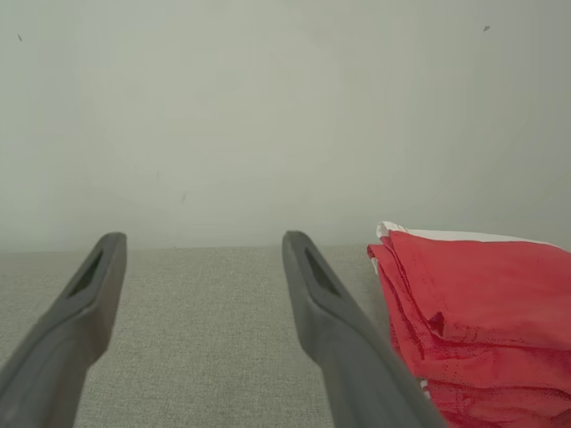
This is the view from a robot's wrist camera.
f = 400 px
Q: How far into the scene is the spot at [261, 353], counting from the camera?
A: 30.3 centimetres.
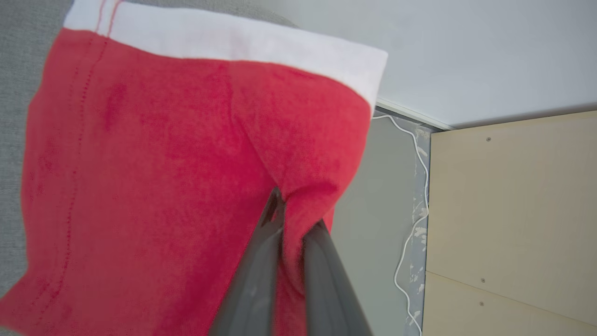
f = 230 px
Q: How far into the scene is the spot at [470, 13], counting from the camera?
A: 24.5 centimetres.
